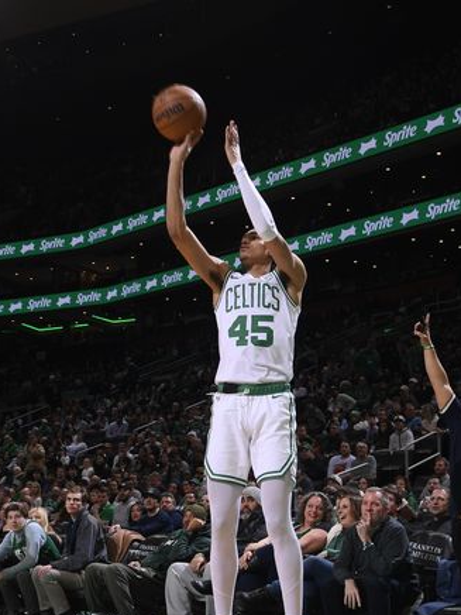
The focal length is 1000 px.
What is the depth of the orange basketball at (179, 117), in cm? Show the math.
Opposite edges: (179, 83), (179, 143)
Actual size ~ 29.9 cm
Size in pixels = 143 - 83 = 60 px
Distance = focal length * actual size / size in pixels = 1000 * 29.9 / 60 = 498.3 cm
